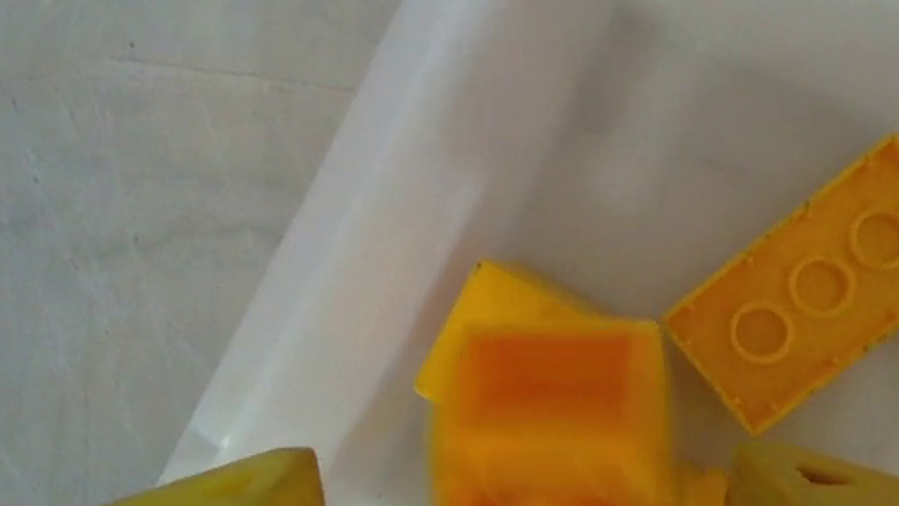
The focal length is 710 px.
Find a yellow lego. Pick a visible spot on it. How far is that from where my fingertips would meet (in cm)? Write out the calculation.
Where the fingertips would meet: pixel (523, 485), depth ≈ 9.3 cm
Yellow lego: pixel (885, 240), depth ≈ 14.7 cm
Ahead = object depth - fingertip depth = 14.7 - 9.3 = 5.4 cm
Right of the fingertips ≈ 7.6 cm
Down from the fingertips ≈ -3.0 cm
Total distance = sqrt(ahead^2 + right^2 + down^2) = sqrt(5.4^2 + 7.6^2 + (-3.0)^2) = 9.8 cm
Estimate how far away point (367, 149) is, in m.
0.111
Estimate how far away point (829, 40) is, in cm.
13.4
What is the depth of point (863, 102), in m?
0.154
